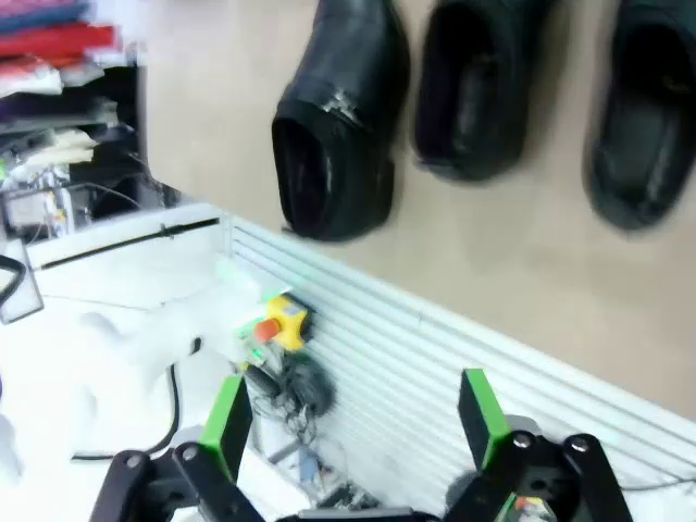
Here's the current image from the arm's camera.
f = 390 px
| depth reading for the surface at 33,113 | 1098 millimetres. |
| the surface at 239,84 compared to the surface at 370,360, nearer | The surface at 239,84. |
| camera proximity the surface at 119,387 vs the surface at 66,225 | The surface at 119,387. |
